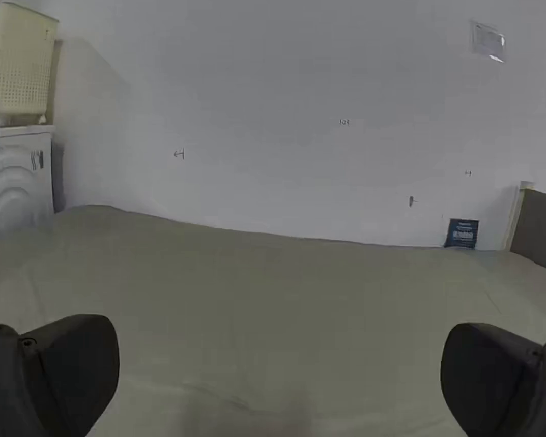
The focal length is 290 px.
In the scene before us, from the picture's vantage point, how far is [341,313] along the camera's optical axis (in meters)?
0.631

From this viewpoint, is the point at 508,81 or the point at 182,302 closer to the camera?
the point at 182,302

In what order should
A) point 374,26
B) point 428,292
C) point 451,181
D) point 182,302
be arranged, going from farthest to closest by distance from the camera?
point 451,181, point 374,26, point 428,292, point 182,302

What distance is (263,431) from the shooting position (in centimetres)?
32.8

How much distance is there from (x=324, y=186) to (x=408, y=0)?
0.885m

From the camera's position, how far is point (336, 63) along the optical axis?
97.5 centimetres

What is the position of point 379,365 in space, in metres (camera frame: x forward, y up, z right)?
(0.468, -0.274, 0.192)

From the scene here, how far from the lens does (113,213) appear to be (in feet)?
3.539

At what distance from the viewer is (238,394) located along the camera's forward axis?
390mm

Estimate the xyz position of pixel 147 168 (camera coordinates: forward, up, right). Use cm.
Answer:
(112.1, 20.1, -52.4)

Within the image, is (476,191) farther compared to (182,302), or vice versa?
(476,191)

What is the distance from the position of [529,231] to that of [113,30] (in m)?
2.037

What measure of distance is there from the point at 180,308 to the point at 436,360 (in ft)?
1.740

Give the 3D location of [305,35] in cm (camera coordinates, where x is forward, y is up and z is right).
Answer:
(94.5, 69.4, 12.1)

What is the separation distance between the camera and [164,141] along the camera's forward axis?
42.78 inches

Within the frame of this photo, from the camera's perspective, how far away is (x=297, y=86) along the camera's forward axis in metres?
1.007

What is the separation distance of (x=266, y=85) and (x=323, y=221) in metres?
0.583

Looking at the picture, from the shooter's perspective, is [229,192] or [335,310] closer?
[335,310]

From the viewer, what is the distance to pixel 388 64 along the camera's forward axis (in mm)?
965

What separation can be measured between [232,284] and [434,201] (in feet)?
3.026

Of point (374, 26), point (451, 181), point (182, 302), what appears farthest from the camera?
point (451, 181)

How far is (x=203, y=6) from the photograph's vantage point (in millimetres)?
914

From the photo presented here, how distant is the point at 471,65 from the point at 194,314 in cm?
138.6
